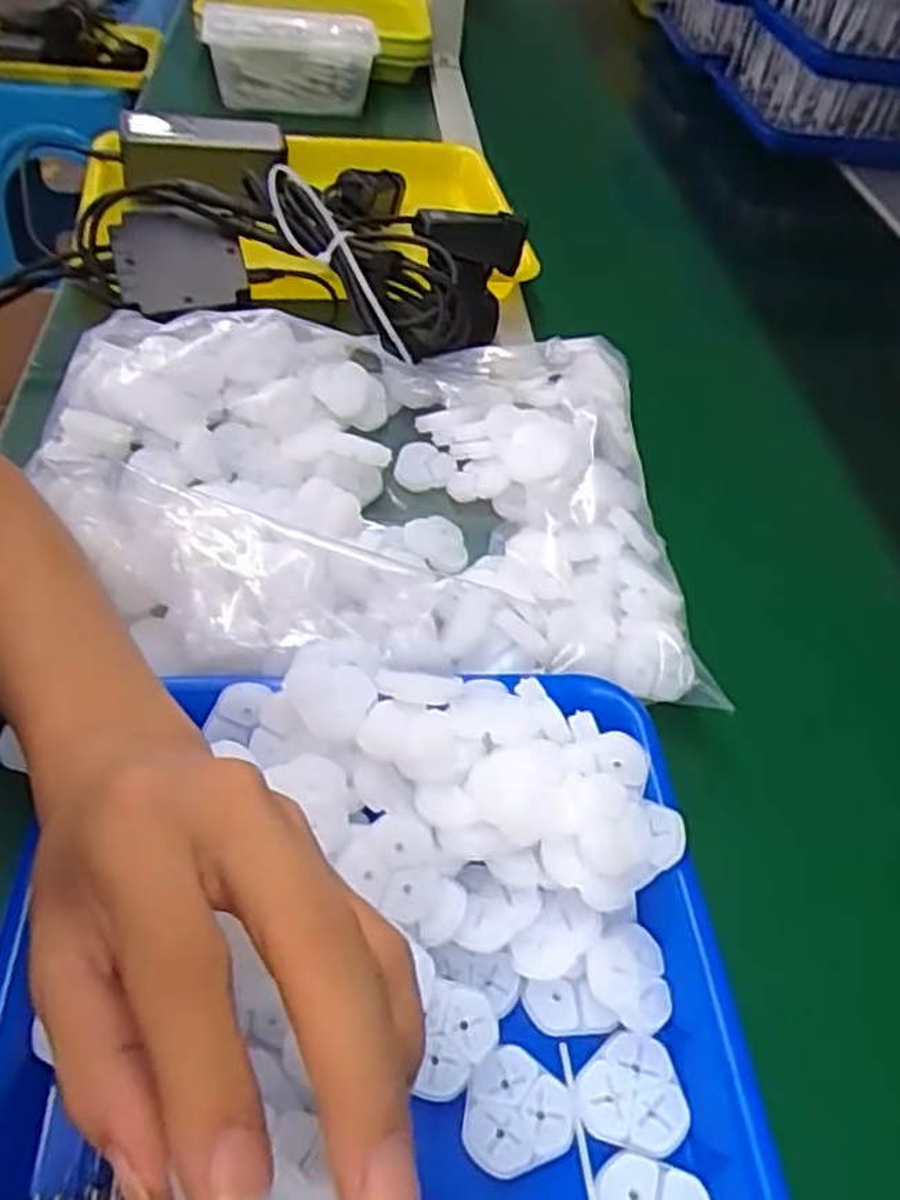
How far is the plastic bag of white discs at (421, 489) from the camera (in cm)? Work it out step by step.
Edges: (26, 471), (652, 511)
Actual size ≈ 33.7 cm
Size in the image = √((652 − 26)² + (511 − 471)²) = 627 px
Focal length ≈ 870 px
Depth = focal length × actual size ÷ size in the image = 870 × 33.7 ÷ 627 = 46.8 cm
